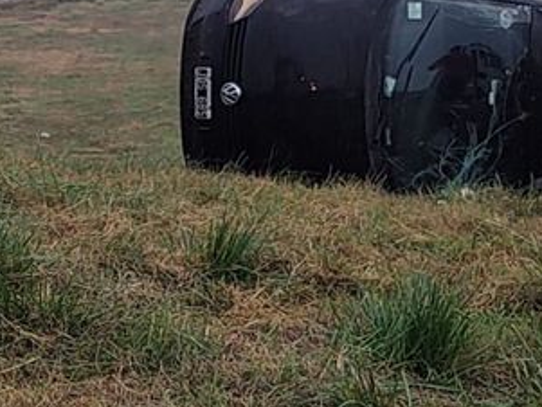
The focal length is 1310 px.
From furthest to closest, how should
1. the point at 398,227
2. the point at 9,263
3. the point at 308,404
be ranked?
the point at 398,227 > the point at 9,263 > the point at 308,404

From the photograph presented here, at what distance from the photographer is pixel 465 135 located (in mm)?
8429

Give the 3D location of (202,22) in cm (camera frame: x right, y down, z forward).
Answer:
(-46, -122, 877)

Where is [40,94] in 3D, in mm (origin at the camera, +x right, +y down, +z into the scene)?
(-5488, -2588, 30839)

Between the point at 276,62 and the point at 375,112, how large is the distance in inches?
28.3

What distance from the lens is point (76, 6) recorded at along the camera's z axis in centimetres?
5775

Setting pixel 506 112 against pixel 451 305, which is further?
pixel 506 112

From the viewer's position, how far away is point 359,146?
8316 millimetres

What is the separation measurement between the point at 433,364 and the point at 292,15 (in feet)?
16.5

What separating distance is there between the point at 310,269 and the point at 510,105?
396 centimetres

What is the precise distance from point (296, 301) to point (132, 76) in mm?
30203

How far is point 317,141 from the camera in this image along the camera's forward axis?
839 cm

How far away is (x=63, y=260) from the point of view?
460 centimetres

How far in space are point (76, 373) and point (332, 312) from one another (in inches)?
42.0

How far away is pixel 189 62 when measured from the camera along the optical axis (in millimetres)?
8785

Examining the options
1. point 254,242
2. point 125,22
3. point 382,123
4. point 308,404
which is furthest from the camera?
point 125,22

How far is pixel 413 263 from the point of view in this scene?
5197 mm

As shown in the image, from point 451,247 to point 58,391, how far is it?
8.19 feet

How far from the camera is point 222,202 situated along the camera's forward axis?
21.4ft

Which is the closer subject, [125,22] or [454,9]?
[454,9]

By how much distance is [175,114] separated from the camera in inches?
1035

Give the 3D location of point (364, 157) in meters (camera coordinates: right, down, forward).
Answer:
(0.59, -0.29, 8.32)

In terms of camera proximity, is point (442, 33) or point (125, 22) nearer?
point (442, 33)
